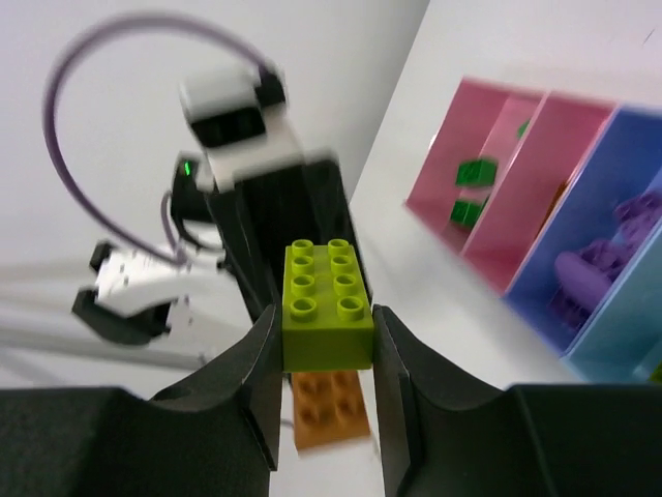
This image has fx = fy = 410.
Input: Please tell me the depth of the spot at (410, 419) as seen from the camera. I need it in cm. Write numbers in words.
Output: Eight centimetres
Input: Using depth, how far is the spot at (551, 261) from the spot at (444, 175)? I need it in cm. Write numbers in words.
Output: Twenty-two centimetres
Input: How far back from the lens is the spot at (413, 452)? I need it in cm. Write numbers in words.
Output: Eight centimetres
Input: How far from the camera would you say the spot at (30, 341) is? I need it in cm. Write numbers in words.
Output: Ninety centimetres
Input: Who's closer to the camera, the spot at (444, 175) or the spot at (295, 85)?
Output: The spot at (444, 175)
